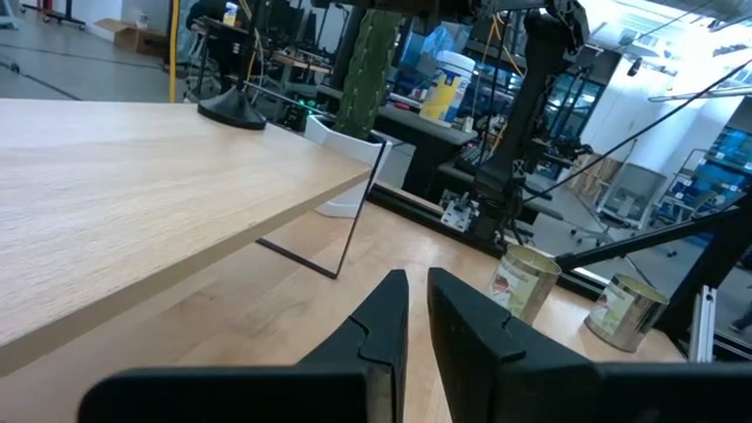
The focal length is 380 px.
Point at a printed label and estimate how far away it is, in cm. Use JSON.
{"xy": [615, 301], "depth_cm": 55.1}
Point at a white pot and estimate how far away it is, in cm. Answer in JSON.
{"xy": [348, 142], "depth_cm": 57.1}
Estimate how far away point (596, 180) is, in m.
4.60
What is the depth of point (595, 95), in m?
4.58
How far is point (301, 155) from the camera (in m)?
0.36
